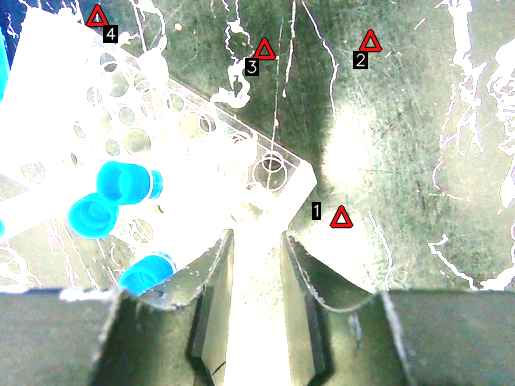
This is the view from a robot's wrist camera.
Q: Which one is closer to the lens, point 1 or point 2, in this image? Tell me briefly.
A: Looking at point 1 and point 2, the camera sits closer to point 2.
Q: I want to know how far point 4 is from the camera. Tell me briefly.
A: Point 4 has a depth from the camera of 153 mm.
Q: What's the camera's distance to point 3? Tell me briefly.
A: The z-distance from the camera to point 3 is 151 mm.
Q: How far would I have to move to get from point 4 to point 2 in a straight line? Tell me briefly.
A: A straight line from point 4 to point 2 would be 132 mm long.
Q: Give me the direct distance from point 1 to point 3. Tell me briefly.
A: The real-world distance between point 1 and point 3 is approximately 95 mm.
